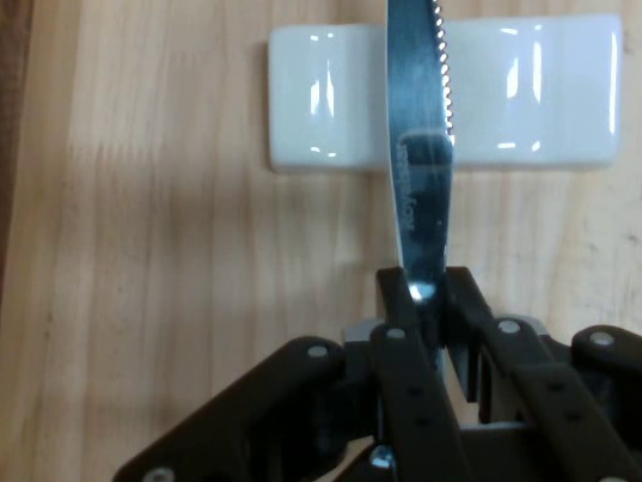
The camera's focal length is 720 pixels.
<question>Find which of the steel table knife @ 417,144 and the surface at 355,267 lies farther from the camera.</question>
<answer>The surface at 355,267 is farther.</answer>
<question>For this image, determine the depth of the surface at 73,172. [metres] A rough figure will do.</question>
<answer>0.24 m from the camera.</answer>
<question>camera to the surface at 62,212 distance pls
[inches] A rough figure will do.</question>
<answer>About 9 in.</answer>
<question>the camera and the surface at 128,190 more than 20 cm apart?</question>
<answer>yes</answer>
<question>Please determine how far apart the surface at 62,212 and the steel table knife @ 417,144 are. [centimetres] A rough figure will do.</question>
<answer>Just about 13 cm.</answer>
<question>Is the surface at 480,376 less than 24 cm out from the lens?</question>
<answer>yes</answer>
